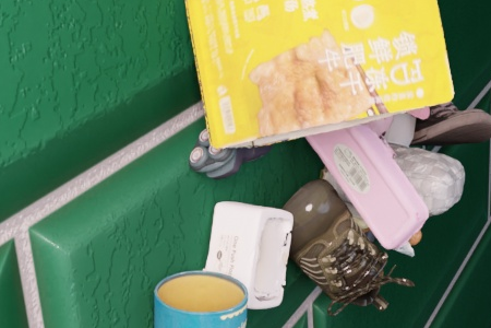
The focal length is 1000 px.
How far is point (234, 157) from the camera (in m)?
0.981
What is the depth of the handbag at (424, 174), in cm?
129.6
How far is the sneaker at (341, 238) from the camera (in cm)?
116.5
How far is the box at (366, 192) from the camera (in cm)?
116.8
